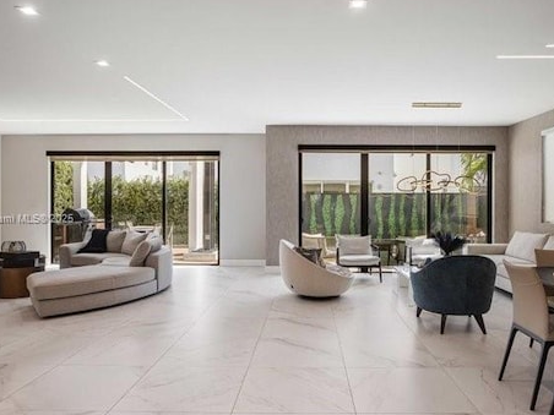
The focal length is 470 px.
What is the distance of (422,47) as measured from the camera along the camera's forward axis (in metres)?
4.52

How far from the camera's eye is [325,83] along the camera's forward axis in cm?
592

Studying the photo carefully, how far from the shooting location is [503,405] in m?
2.91

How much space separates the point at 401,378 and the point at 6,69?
5430 millimetres

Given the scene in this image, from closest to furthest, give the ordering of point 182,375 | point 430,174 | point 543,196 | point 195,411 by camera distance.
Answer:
point 195,411
point 182,375
point 543,196
point 430,174

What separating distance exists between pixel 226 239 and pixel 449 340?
6.28 metres

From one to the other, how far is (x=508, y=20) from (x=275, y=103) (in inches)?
150

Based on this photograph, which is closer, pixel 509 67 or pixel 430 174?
pixel 509 67

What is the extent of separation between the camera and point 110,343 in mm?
4446

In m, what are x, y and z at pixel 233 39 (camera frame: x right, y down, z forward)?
(-0.40, -1.58, 4.46)

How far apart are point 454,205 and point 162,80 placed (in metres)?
5.97

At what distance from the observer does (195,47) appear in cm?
469

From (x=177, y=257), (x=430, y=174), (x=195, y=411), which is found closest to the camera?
(x=195, y=411)

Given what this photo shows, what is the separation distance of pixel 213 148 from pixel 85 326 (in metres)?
5.62

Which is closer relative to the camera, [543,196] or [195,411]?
[195,411]

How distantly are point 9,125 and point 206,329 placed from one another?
6837 millimetres

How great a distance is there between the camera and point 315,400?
3034 millimetres

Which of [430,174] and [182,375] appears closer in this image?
[182,375]

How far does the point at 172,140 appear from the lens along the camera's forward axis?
1016 centimetres

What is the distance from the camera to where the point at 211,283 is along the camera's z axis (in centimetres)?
787

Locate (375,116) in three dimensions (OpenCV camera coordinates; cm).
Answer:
(171, -157, 800)

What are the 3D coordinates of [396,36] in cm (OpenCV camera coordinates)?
(110, -157, 425)

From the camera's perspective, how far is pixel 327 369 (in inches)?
143
